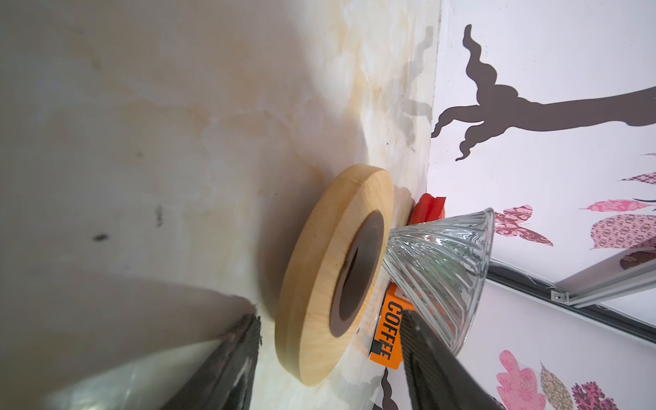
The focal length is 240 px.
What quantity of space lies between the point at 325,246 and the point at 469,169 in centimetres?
51.1

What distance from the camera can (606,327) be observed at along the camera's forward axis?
2.239ft

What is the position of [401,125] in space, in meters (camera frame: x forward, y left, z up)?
(0.219, -0.068, 0.070)

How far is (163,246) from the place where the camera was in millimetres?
60

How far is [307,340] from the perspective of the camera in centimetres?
8.7

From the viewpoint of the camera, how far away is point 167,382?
0.236ft

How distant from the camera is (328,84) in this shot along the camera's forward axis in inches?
4.00

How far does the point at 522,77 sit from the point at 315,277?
387 mm

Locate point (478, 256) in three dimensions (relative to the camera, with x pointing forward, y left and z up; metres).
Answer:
(0.153, -0.096, -0.030)

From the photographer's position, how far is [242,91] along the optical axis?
66mm

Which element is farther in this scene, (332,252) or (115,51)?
(332,252)

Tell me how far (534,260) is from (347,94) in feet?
2.764

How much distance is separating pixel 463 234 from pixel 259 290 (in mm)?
143

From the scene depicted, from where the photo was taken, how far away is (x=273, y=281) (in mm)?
105

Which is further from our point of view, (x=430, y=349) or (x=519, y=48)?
(x=519, y=48)

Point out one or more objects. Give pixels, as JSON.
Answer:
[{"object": "clear ribbed glass dripper", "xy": [443, 270]}, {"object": "wooden ring", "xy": [326, 284]}]

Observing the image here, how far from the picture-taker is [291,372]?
94 mm
